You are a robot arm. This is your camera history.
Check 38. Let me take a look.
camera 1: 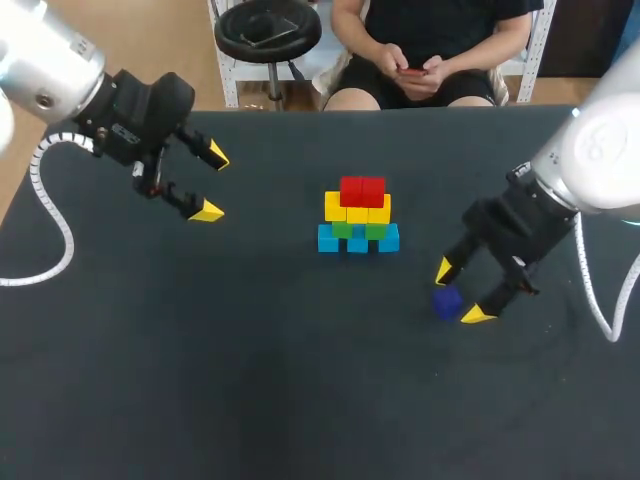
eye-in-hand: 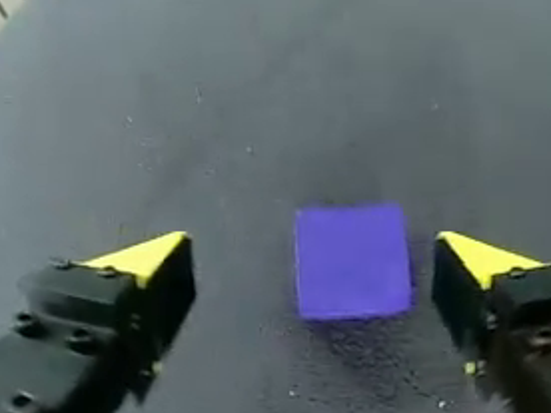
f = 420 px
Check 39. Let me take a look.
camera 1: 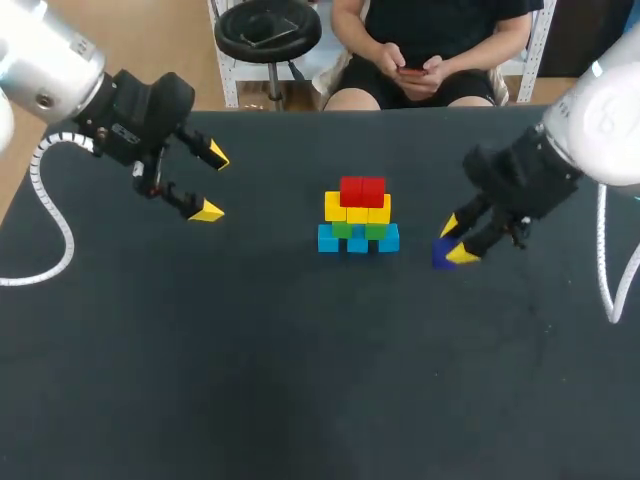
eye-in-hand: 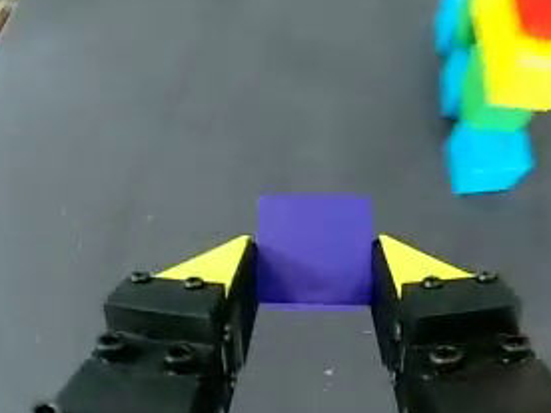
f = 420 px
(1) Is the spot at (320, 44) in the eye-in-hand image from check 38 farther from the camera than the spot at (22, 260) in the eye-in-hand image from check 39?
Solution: Nope.
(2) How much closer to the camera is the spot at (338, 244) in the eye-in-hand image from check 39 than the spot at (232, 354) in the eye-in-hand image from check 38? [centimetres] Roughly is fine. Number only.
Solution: 2
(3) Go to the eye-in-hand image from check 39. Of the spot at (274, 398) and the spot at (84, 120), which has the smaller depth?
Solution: spot at (274, 398)
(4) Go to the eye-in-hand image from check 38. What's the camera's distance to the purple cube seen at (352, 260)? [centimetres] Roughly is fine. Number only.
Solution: 11
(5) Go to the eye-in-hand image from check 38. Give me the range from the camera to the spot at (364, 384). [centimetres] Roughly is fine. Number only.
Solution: 13
